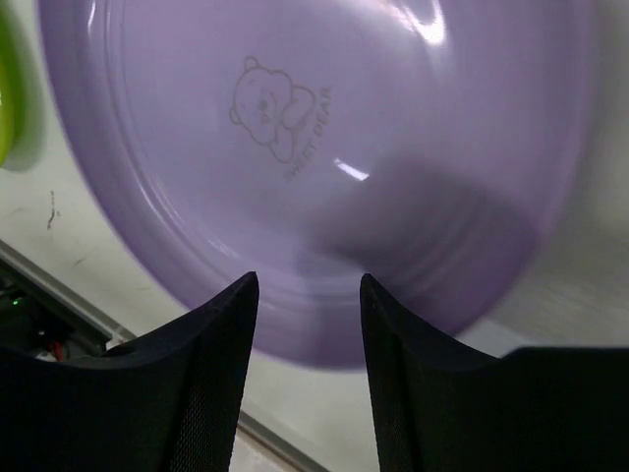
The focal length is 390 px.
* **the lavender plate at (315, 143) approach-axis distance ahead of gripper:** 1.3 in
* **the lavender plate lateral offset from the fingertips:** 0.1 in right
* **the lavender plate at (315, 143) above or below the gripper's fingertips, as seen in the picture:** above
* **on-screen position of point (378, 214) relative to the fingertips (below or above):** above
